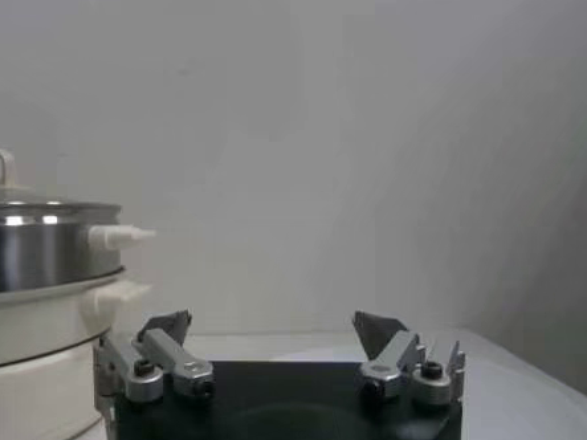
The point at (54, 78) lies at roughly 73.0 cm from the camera.
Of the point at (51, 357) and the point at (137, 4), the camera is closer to the point at (51, 357).
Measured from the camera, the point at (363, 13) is 76.9 cm away.
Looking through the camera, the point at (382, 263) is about 78.8 cm away.
